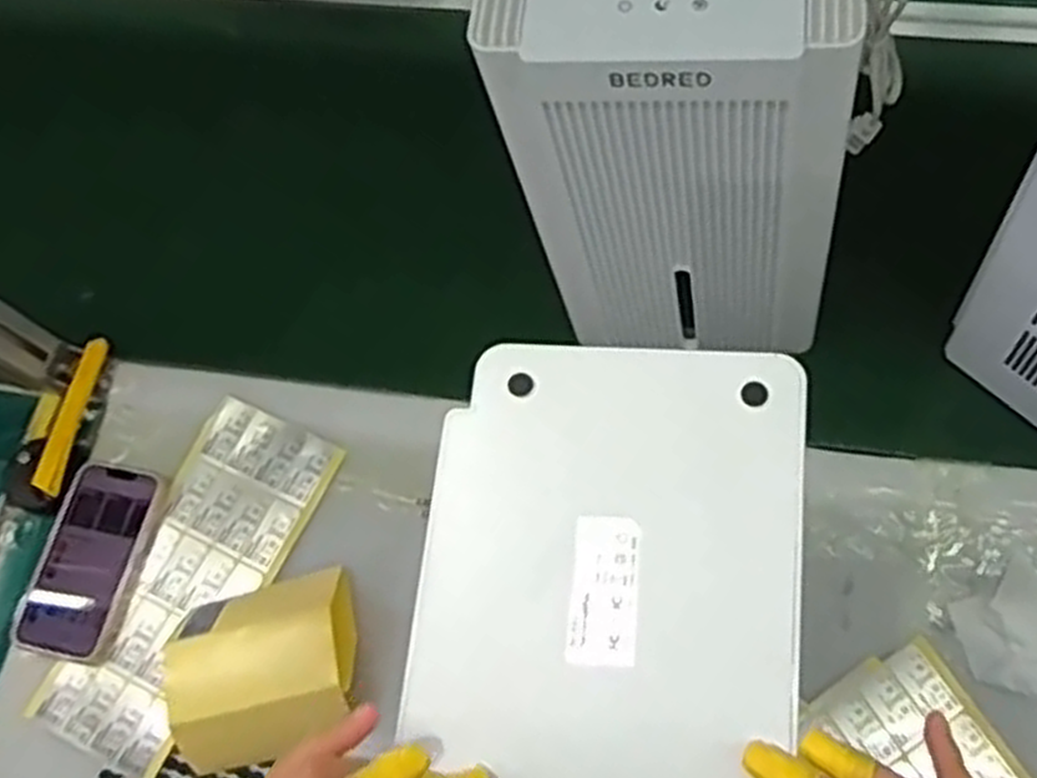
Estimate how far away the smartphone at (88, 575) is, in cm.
74.5
